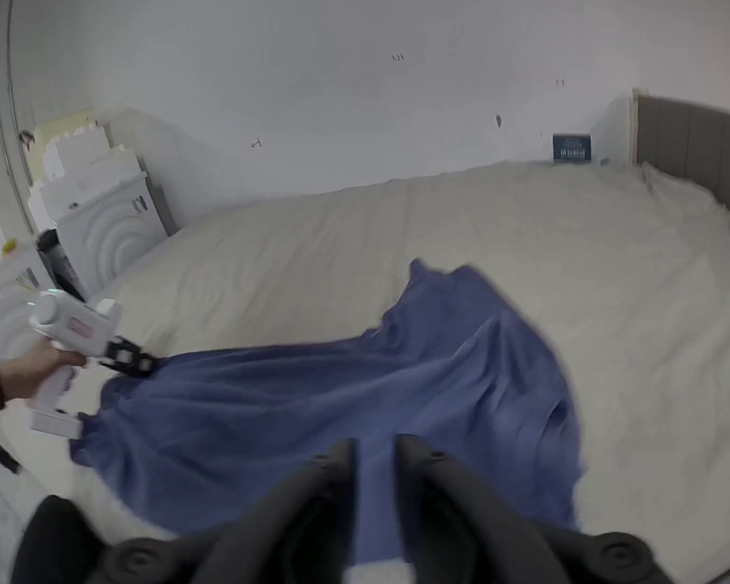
Q: Answer this for the image: pixel <566, 343> closer to the camera than pixel <391, 140>?
Options: No | Yes
A: Yes
Q: How far from the camera would you say pixel <150, 200> is?
Options: 1231 mm | 661 mm
A: 1231 mm
Q: Which is at a greater distance from the camera, pixel <207, 237> or pixel <131, 201>?
Options: pixel <207, 237> | pixel <131, 201>
A: pixel <131, 201>
Q: I want to know how far pixel <304, 123> is from the camera.
Options: 527 mm | 2308 mm | 1103 mm
A: 1103 mm
Q: distance pixel <593, 442> and pixel <391, 140>
Options: 317 mm | 1155 mm | 2204 mm | 605 mm
A: 1155 mm
Q: Depth reading at pixel <593, 442>?
Options: 413 mm | 199 mm | 96 mm
A: 199 mm
Q: How long would a straight line from pixel <207, 237> to pixel <131, 201> be?
Options: 132 mm | 605 mm | 283 mm | 1297 mm
A: 605 mm
